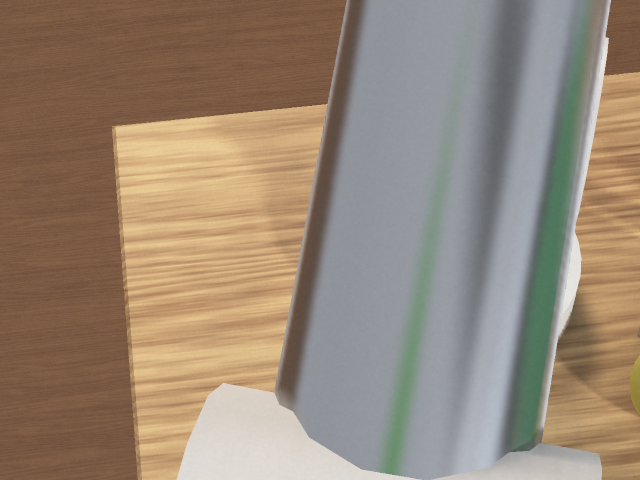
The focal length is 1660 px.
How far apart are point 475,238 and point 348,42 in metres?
0.057

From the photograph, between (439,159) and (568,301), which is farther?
(568,301)

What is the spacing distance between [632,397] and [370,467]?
16.28 inches

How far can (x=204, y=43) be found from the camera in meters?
2.106

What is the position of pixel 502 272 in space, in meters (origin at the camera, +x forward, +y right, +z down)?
(0.347, 0.038, 0.007)

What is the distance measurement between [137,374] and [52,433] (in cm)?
107.2

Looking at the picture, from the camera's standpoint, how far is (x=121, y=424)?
5.929 feet

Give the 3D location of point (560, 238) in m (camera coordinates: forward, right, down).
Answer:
(0.360, 0.052, 0.000)

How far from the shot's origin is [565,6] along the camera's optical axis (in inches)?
14.16

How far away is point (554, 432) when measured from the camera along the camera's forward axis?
29.26 inches

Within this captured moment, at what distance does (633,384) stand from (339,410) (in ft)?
1.337

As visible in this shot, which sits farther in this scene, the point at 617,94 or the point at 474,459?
the point at 617,94

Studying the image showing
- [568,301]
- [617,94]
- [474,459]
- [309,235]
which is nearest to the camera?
[474,459]

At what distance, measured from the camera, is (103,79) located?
6.804 feet

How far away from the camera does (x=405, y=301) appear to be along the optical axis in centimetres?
34.3

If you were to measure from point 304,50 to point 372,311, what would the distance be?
1.773 meters

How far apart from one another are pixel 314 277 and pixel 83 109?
172.2cm

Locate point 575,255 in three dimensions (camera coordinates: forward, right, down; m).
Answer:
(0.755, 0.116, 0.007)

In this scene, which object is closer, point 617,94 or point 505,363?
point 505,363

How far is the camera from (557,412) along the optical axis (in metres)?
0.749

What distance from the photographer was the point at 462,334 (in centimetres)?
34.3

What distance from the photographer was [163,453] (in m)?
0.738

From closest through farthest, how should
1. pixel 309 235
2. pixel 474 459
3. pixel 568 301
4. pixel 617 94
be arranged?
pixel 474 459, pixel 309 235, pixel 568 301, pixel 617 94
